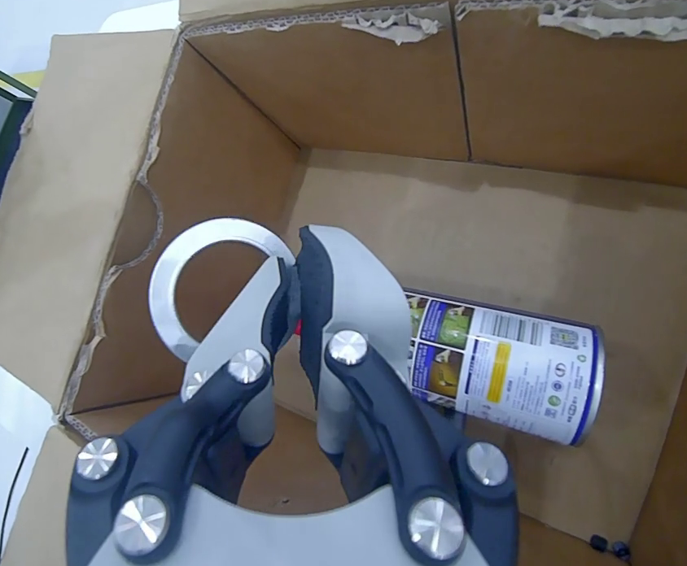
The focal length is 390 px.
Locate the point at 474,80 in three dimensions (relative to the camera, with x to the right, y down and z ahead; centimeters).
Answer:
(6.3, -9.8, 18.5)

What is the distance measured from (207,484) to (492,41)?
18.2 centimetres

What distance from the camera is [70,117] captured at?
0.717 ft

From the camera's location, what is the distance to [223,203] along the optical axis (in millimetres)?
262

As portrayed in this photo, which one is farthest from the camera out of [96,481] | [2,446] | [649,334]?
[2,446]

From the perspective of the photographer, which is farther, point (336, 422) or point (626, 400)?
point (626, 400)

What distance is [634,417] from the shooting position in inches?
9.37

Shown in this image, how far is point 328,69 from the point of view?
20.2cm

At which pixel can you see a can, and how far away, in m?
[506,375], 0.204 m

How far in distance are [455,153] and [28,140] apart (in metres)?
0.295

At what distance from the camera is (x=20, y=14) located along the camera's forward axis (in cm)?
185.3

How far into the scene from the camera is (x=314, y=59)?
19.5 cm

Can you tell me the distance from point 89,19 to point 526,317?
230.7cm

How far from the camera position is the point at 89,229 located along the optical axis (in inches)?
7.91

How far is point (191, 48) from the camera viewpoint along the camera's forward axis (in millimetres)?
203

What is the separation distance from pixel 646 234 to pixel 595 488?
0.513ft

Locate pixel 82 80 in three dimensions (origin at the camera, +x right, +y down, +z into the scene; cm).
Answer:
(-16.6, -12.8, 21.8)

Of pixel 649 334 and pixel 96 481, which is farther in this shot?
pixel 649 334
